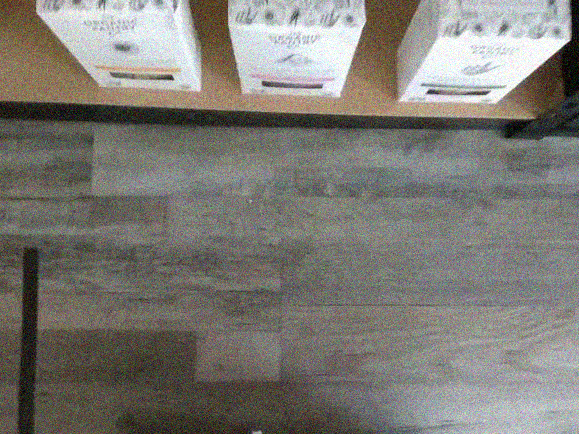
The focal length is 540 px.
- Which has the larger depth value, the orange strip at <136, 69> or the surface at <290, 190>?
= surface at <290, 190>
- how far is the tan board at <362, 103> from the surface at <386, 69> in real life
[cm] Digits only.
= 5.3
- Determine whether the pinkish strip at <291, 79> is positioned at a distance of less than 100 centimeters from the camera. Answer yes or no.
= yes
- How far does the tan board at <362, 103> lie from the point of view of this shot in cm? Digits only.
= 66.9
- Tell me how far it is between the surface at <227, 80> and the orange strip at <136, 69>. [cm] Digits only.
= 11.3
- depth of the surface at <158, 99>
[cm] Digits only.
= 65.9
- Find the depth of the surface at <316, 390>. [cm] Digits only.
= 68.9
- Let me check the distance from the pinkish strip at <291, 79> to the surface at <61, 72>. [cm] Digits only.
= 28.1
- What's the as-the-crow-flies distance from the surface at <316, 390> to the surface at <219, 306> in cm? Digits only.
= 16.1
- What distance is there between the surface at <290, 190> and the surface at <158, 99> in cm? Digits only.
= 20.0
